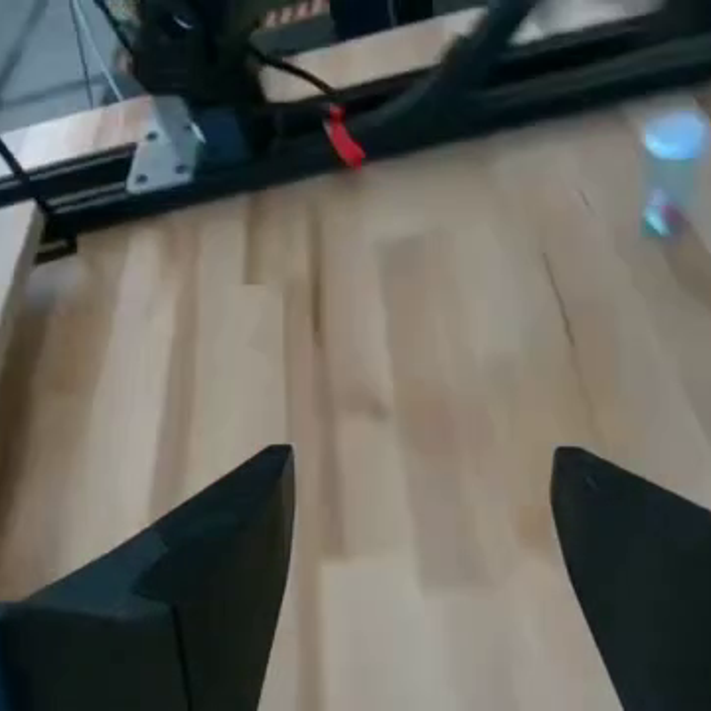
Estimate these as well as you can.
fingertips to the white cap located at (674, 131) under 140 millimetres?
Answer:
no
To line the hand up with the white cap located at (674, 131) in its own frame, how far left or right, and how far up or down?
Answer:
149 millimetres to the right, 55 millimetres up
